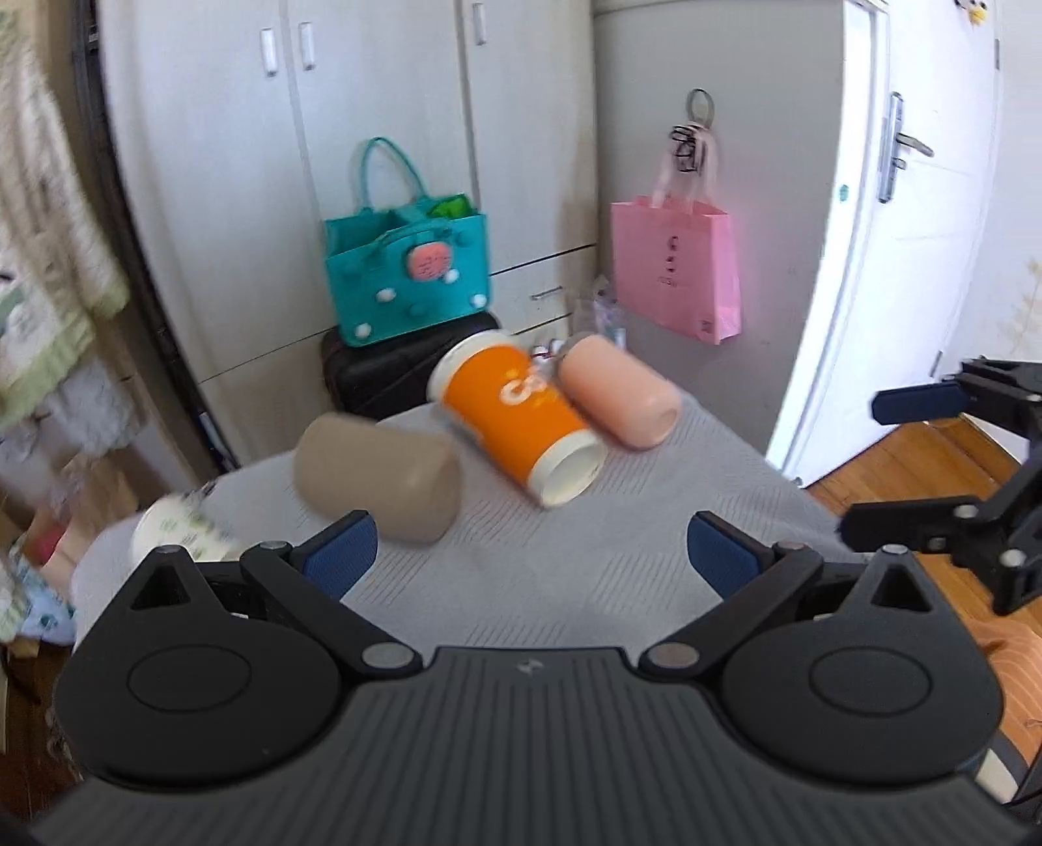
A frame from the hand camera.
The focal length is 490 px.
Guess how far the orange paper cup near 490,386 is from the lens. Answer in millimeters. 364 millimeters
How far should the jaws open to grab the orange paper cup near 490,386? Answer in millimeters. 70 millimeters
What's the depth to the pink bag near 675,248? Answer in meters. 0.926 meters
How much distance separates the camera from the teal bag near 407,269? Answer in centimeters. 79.4 centimeters
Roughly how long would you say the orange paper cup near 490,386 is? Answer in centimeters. 15.2 centimeters
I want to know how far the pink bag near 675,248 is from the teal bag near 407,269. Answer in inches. 20.9 inches
